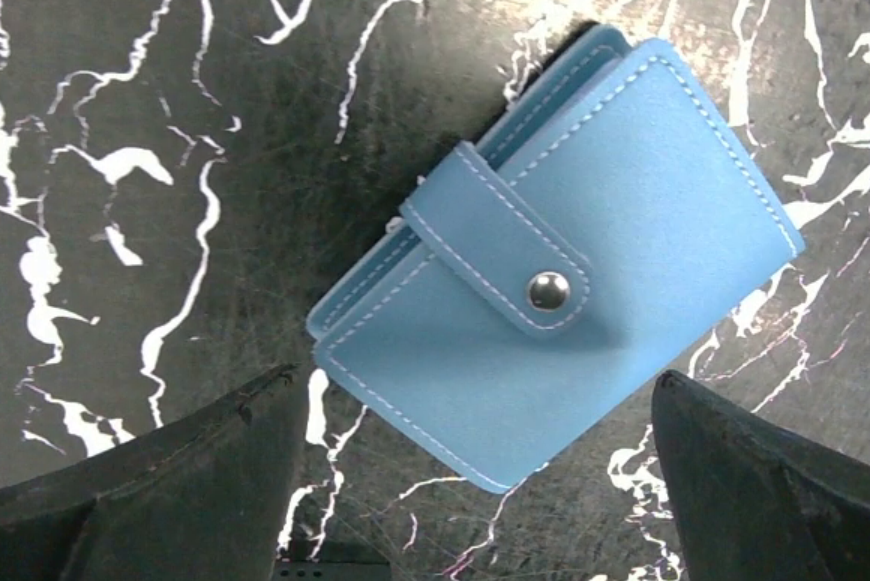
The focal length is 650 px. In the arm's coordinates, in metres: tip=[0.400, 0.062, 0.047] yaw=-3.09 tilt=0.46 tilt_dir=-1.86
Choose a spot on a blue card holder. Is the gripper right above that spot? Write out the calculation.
Blue card holder: pixel (594, 231)
Going straight down, the gripper lands at: (473, 365)
Offset right in the image ~ 0.028 m
Offset up in the image ~ 0.033 m
Image right, in the arm's axes = (cos(yaw), sin(yaw)) = (cos(-3.09), sin(-3.09)) = (-0.999, -0.052)
Image up, in the arm's axes = (-sin(yaw), cos(yaw)) = (0.052, -0.999)
Move = offset right * image right + offset up * image up = 0.028 * (-0.999, -0.052) + 0.033 * (0.052, -0.999) = (-0.026, -0.034) m
New position = tip + move = (0.400, 0.062) + (-0.026, -0.034) = (0.374, 0.028) m
Length of the move = sqrt((-0.026)**2 + (-0.034)**2) = 0.043 m
Lined up (within 0.02 m)? 0.043 >= 0.02, so no
